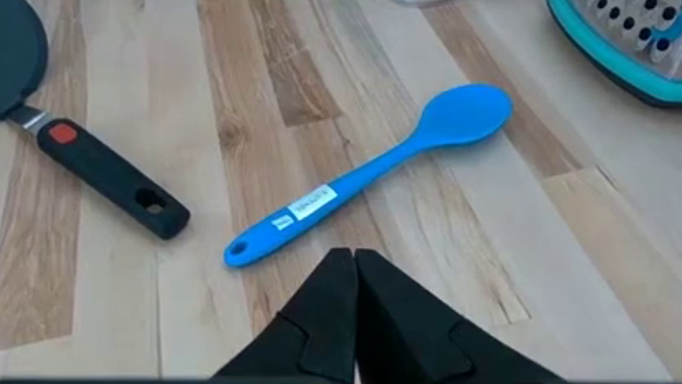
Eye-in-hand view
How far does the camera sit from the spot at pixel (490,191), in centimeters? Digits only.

31.3

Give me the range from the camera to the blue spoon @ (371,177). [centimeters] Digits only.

30.7

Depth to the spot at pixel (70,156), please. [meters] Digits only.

0.306

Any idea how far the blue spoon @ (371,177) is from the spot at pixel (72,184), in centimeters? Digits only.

18.2

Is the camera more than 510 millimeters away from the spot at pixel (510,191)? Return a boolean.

False

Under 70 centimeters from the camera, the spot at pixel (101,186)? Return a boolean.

True

